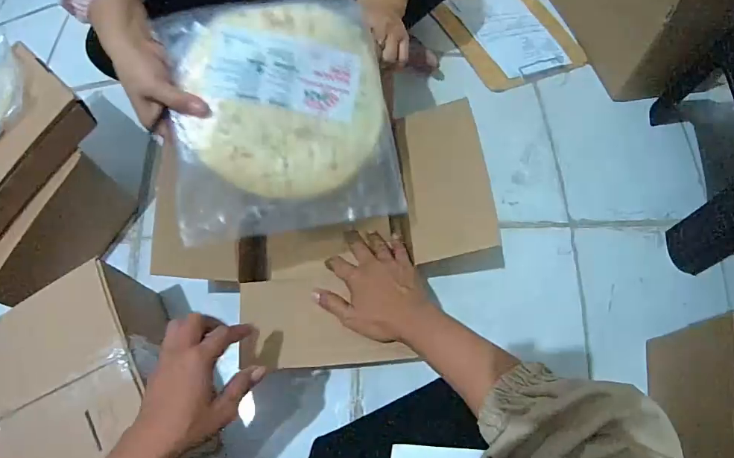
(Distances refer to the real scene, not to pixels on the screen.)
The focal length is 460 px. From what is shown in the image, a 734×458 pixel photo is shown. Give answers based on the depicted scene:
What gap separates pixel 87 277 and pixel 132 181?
0.265 metres

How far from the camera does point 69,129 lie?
0.439 m

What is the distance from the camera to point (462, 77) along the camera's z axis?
2.320ft

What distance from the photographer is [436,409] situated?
1.382 ft

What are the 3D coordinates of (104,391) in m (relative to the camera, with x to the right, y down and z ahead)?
(-0.247, 0.156, 0.367)

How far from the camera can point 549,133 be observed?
68.4cm

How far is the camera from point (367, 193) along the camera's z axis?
46.1cm

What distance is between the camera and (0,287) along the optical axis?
416mm

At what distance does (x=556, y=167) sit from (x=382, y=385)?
40.7cm

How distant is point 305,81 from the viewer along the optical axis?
0.412m

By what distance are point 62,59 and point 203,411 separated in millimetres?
783

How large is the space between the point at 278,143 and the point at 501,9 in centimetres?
59.0

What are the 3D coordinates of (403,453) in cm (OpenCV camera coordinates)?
(3.7, 20.0, 37.7)

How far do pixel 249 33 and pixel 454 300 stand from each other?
401 mm

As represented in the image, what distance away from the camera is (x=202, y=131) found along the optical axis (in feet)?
1.262

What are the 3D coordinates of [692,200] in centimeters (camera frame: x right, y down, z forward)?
(55.0, -5.2, 63.0)

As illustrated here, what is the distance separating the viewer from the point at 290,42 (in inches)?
15.90

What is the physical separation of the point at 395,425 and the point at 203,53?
40.2 centimetres
